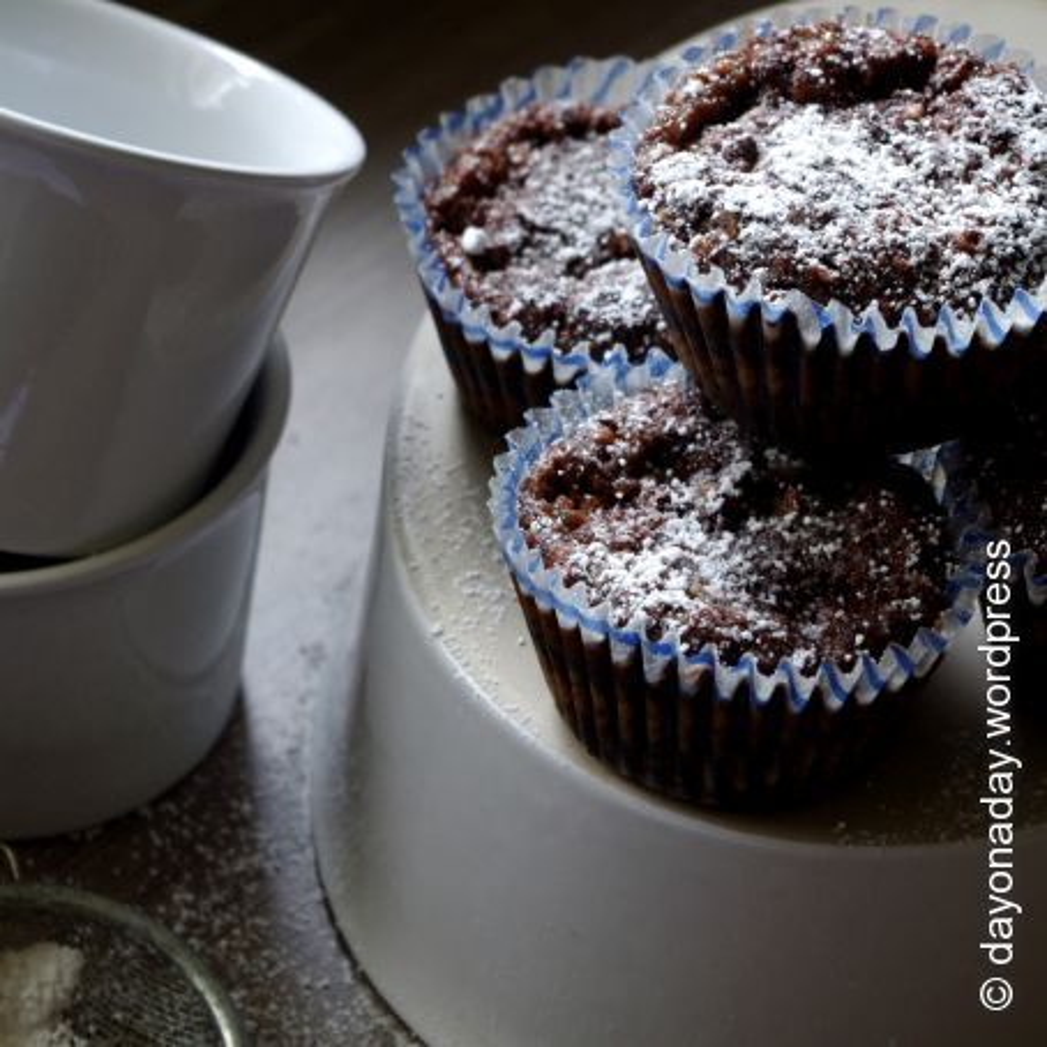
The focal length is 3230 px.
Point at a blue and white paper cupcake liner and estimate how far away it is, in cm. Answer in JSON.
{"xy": [697, 688], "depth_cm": 43.9}
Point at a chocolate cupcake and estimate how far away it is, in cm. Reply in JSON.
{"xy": [718, 589], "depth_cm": 44.4}
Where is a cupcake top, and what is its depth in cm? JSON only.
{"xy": [734, 538], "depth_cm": 45.2}
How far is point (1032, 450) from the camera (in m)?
0.466
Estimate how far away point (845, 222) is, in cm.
44.2
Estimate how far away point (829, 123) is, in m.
0.461
